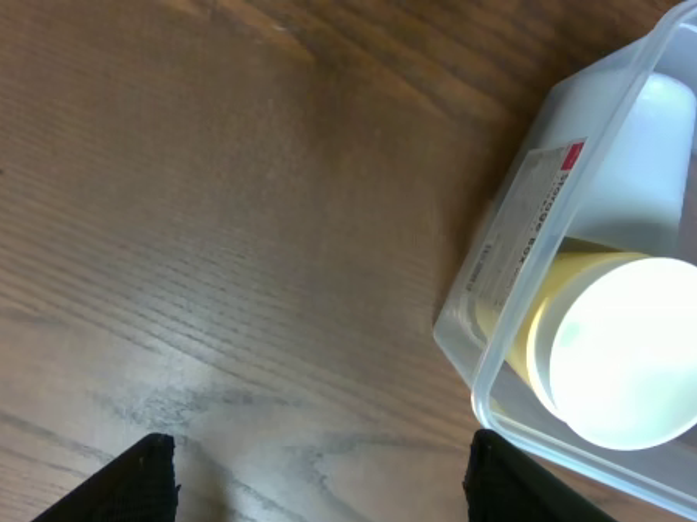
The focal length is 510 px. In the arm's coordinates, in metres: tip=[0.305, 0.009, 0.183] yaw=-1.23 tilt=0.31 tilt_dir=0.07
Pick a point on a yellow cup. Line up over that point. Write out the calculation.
Yellow cup: pixel (638, 349)
Where the gripper would land: (279, 286)
Error right in the image ≈ 0.139 m
Error up in the image ≈ -0.009 m
Image right, in the arm's axes = (cos(yaw), sin(yaw)) = (cos(-1.23), sin(-1.23)) = (0.334, -0.942)
Image up, in the arm's axes = (-sin(yaw), cos(yaw)) = (0.942, 0.334)
Move = error right × image right + error up × image up = 0.139 × (0.334, -0.942) + (-0.009) × (0.942, 0.334) = (0.038, -0.134) m
New position = tip + move = (0.305, 0.009) + (0.038, -0.134) = (0.343, -0.125) m
Distance to move = √(0.038² + (-0.134)²) = 0.139 m
Already lined up (within 0.02 m)? 0.139 ≥ 0.02, so no
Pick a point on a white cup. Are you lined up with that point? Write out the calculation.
White cup: pixel (638, 147)
Where the gripper would land: (279, 286)
Error right in the image ≈ 0.154 m
Error up in the image ≈ 0.072 m
Image right, in the arm's axes = (cos(yaw), sin(yaw)) = (cos(-1.23), sin(-1.23)) = (0.334, -0.942)
Image up, in the arm's axes = (-sin(yaw), cos(yaw)) = (0.942, 0.334)
Move = error right × image right + error up × image up = 0.154 × (0.334, -0.942) + 0.072 × (0.942, 0.334) = (0.119, -0.121) m
New position = tip + move = (0.305, 0.009) + (0.119, -0.121) = (0.424, -0.112) m
Distance to move = √(0.119² + (-0.121)²) = 0.170 m
Lined up (within 0.02 m)? 0.170 ≥ 0.02, so no
